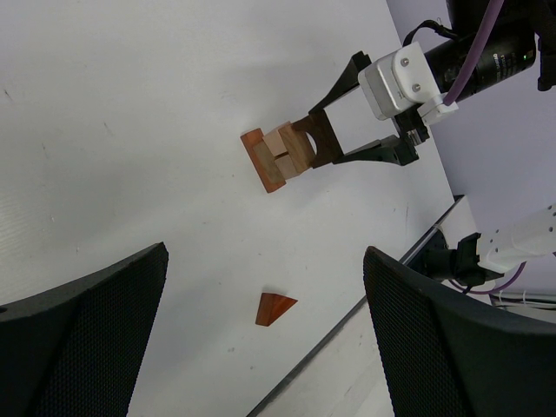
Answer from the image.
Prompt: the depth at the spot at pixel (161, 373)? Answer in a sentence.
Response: The z-distance from the camera to the spot at pixel (161, 373) is 36.5 centimetres.

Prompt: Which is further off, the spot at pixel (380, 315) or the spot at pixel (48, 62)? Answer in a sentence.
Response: When the spot at pixel (380, 315) and the spot at pixel (48, 62) are compared by camera distance, the farther is the spot at pixel (48, 62).

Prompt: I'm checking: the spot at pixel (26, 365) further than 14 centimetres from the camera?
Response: No

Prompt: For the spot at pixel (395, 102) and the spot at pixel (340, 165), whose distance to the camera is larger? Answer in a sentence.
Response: Between the spot at pixel (395, 102) and the spot at pixel (340, 165), the greater distance from the camera belongs to the spot at pixel (340, 165).

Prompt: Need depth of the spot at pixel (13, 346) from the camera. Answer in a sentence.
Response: From the lens, the spot at pixel (13, 346) is about 6.5 centimetres away.

